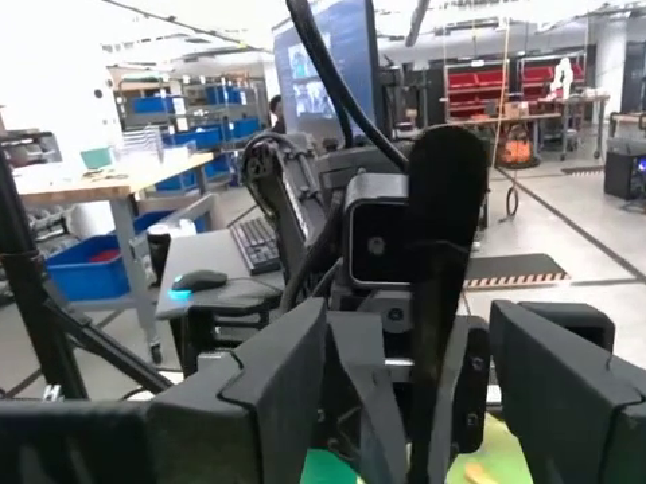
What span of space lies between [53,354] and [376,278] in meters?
0.59

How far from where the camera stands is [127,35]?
5.30m

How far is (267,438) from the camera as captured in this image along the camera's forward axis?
68mm

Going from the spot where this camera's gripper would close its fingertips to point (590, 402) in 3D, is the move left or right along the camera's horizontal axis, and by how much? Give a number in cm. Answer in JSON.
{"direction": "right", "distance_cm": 2.2}

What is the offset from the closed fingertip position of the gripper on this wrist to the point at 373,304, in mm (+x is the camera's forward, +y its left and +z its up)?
(92, -2, -9)

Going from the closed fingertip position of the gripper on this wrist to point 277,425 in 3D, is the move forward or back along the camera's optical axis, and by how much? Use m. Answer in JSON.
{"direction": "back", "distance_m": 0.034}

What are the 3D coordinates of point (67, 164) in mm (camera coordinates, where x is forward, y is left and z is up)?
(2940, 1616, 493)

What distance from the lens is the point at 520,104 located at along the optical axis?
5.19 meters

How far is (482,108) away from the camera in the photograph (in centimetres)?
536.7

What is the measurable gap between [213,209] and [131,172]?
3.024 feet

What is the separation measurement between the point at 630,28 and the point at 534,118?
1.42 metres

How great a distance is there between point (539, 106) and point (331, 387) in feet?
19.64

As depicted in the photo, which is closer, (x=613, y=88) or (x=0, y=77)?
(x=0, y=77)

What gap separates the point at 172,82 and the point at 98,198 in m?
3.95

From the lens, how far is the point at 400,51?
5348mm

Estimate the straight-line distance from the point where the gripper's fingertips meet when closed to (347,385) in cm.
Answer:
7.1

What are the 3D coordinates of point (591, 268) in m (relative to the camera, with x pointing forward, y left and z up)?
(2.865, -1.873, -0.183)

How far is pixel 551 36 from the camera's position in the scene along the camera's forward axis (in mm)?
5086

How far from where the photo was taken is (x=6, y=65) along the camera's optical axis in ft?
11.96

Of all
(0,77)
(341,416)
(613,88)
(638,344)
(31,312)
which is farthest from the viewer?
(613,88)

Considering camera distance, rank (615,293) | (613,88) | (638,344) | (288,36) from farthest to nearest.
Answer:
(613,88) > (615,293) > (638,344) > (288,36)

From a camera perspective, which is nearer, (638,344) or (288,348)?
(288,348)

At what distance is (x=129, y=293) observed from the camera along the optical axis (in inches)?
93.90

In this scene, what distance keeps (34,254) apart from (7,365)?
262.4cm

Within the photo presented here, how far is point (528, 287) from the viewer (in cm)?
274.2

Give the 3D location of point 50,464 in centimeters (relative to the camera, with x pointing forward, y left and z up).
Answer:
(3.9, 2.3, -1.9)
